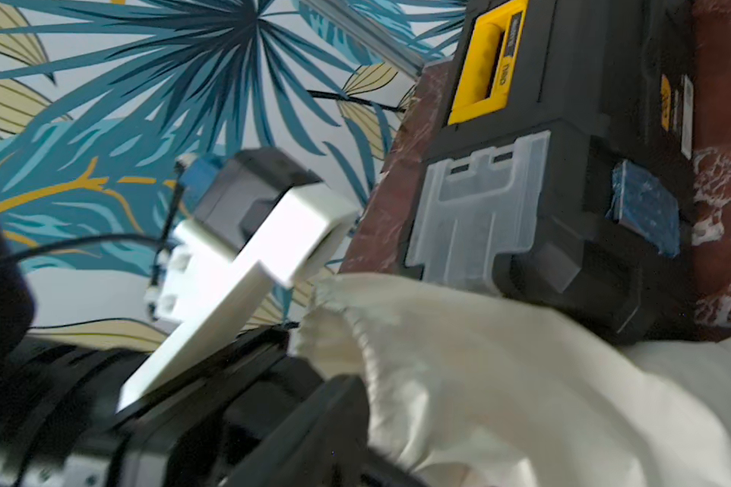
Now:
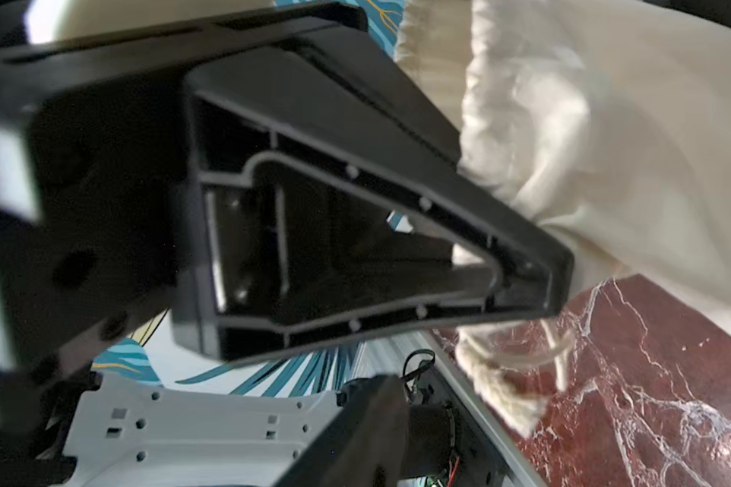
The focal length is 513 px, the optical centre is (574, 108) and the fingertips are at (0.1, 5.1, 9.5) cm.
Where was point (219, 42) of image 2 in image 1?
[232, 383]
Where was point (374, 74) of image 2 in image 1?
[311, 386]
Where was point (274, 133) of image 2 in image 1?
[265, 439]
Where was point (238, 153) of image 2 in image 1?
[240, 453]
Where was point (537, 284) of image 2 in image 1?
out of view
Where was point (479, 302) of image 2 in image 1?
out of view
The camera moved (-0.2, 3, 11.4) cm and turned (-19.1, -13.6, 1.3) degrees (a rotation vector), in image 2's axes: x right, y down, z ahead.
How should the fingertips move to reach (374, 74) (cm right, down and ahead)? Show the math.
Same point in image 1: (311, 386)
Lens distortion: small, but non-square pixels can throw off triangulation
Depth: about 12.1 cm
Right of the camera = (x - centre x) * depth / focal length = (374 - 574) * 12.1 / 513 = -4.7 cm
Down from the camera = (y - centre y) * depth / focal length = (74 - 108) * 12.1 / 513 = -0.8 cm
Offset = (right, down, depth) - fingertips = (-4.7, -0.8, 12.1) - (0.1, 5.1, 9.5) = (-4.8, -5.9, 2.6) cm
Between the fingers? no
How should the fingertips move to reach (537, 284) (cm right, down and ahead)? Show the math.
Same point in image 1: out of view, so can't triangulate
Depth: about 10.8 cm
Right of the camera: about -0.8 cm
Down from the camera: about 3.5 cm
Offset = (right, down, depth) - fingertips = (-0.8, 3.5, 10.8) - (0.1, 5.1, 9.5) = (-0.9, -1.6, 1.3) cm
Between the fingers? no
